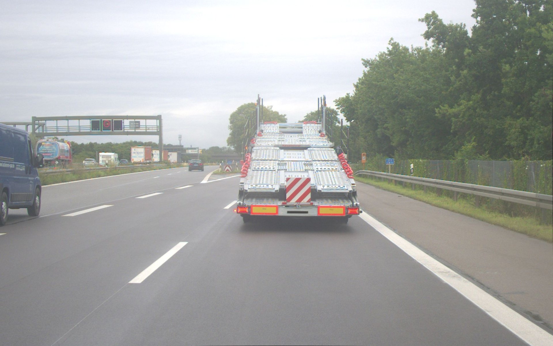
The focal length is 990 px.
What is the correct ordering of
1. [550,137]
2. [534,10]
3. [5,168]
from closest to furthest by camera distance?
1. [5,168]
2. [550,137]
3. [534,10]

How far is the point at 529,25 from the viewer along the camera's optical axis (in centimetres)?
4142

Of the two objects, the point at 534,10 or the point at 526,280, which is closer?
the point at 526,280

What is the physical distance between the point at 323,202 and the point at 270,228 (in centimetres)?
121

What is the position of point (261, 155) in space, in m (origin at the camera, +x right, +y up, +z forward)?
(-0.32, 0.34, 24.57)

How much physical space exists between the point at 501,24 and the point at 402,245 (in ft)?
96.8

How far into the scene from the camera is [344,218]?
19.5 metres

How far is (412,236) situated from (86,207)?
37.4 feet

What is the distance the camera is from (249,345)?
25.9ft

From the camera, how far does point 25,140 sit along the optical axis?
22674 mm

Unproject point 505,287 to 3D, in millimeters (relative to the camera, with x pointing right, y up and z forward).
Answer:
(2757, -1400, 11809)

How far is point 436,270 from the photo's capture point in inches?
518

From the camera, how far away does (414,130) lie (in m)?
77.5

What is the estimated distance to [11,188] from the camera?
2120 cm

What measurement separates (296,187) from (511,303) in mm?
9256

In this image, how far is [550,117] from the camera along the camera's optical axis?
38.3m

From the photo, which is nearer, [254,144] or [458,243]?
[458,243]

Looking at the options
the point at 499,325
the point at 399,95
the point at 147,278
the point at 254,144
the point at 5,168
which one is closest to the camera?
the point at 499,325

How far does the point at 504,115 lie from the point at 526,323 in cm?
3765

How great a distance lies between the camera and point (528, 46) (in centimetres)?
4395

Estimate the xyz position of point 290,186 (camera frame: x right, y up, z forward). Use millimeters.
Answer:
(317, -335, 19966)

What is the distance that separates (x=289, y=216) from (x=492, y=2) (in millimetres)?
28136

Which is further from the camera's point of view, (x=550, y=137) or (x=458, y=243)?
(x=550, y=137)
